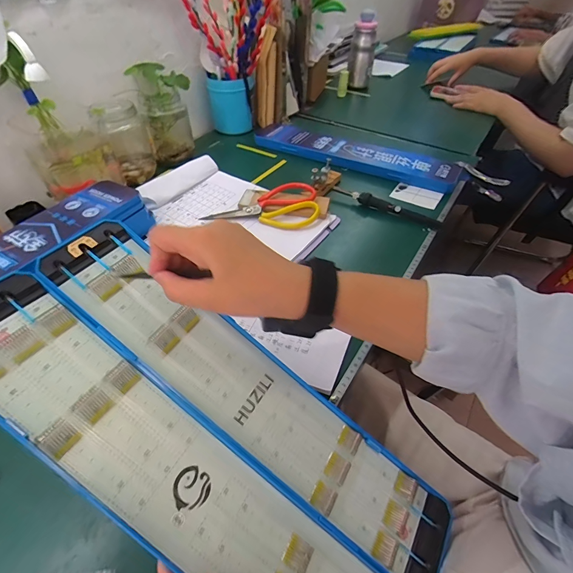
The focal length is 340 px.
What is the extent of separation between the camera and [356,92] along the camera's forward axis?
3.628 feet

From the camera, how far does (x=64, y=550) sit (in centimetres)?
27.1

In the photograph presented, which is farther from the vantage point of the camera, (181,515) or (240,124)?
(240,124)

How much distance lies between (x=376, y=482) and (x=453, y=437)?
0.155 metres

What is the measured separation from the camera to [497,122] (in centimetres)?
97.2

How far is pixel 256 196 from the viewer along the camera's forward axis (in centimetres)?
62.0

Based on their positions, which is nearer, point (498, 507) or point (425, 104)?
point (498, 507)

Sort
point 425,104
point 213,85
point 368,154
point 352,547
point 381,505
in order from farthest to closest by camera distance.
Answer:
point 425,104 > point 213,85 > point 368,154 > point 381,505 > point 352,547

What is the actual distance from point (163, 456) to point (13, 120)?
21.73 inches

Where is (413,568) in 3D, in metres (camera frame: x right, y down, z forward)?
(0.113, 0.252, 0.302)

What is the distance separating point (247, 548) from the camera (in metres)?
0.260

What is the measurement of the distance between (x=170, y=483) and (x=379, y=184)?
0.626 m

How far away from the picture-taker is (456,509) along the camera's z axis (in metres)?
0.363

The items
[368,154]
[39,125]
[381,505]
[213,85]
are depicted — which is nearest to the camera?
[381,505]

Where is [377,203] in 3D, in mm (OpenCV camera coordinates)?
(164, -151, 611)

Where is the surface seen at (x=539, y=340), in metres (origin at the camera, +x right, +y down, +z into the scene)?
(0.184, 0.039, 0.245)

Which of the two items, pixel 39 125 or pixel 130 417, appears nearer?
pixel 130 417

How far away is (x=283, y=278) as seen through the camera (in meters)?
0.259

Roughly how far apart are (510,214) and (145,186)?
1.021 meters

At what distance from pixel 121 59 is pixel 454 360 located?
771 millimetres

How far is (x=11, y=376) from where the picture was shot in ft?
0.813

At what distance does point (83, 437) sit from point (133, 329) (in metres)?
0.090

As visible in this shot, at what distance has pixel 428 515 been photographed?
0.329 metres
